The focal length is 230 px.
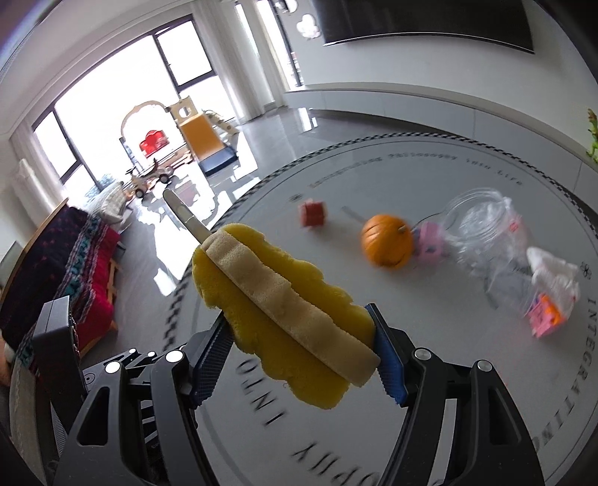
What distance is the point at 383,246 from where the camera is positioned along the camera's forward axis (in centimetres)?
22.7

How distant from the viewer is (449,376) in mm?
61

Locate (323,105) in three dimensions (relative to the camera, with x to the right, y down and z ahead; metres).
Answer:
(0.199, -1.253, 1.680)

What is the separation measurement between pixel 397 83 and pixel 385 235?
162.8cm

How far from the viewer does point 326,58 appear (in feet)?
4.96

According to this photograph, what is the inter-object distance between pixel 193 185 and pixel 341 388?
2.00 meters

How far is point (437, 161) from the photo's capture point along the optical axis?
35.4cm

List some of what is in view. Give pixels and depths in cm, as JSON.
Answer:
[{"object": "white plastic handle", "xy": [187, 216], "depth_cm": 12.8}]

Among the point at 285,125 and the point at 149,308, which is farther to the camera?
the point at 285,125

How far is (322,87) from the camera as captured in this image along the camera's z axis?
1610 millimetres

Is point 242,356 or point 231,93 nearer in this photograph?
point 242,356

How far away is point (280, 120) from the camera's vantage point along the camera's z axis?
7.941 feet

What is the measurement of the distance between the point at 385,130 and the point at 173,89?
8.976 ft

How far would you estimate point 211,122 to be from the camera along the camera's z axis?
7.451 feet

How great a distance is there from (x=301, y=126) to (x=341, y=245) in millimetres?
2095

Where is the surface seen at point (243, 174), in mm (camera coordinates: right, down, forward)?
(-404, -545, 1534)

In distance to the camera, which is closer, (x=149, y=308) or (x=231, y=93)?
(x=149, y=308)

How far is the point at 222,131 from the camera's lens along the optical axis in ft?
8.20
